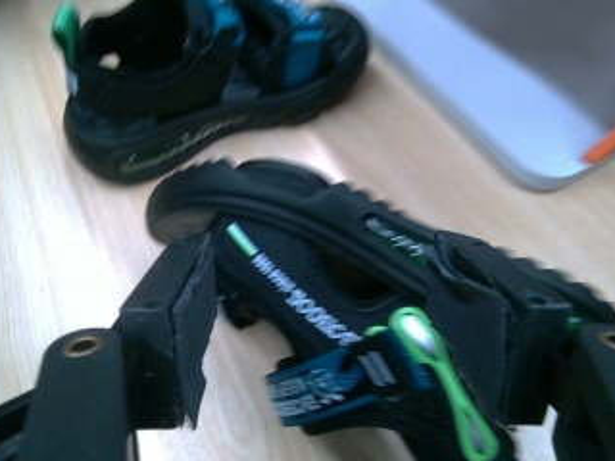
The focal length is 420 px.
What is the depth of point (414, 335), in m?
0.106
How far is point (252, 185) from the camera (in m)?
0.141
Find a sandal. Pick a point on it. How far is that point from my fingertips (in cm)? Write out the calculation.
Where the fingertips would meet: pixel (320, 254), depth ≈ 11.2 cm
Sandal: pixel (193, 72), depth ≈ 20.6 cm
Forward = object depth − fingertip depth = 20.6 − 11.2 = 9.4 cm
Right of the fingertips ≈ -5.6 cm
Down from the fingertips ≈ -8.5 cm
Distance = √(forward² + right² + down²) = √(9.4² + (-5.6)² + (-8.5)²) = 13.9 cm
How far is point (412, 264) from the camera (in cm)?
12.9
